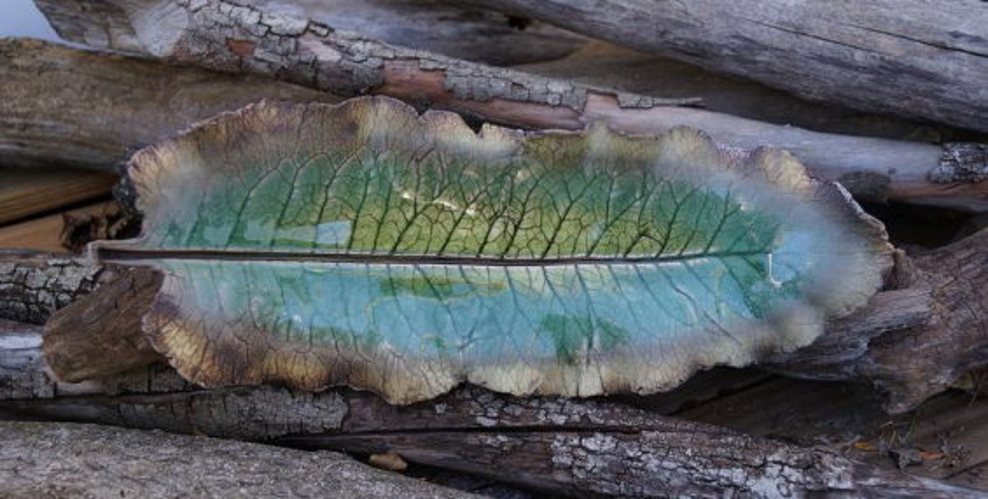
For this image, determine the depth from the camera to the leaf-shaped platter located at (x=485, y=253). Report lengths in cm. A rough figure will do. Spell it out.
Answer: eighty-one centimetres
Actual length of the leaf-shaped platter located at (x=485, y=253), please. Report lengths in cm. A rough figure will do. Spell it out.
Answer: thirty-eight centimetres
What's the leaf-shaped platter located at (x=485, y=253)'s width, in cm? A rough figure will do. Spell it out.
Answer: twelve centimetres
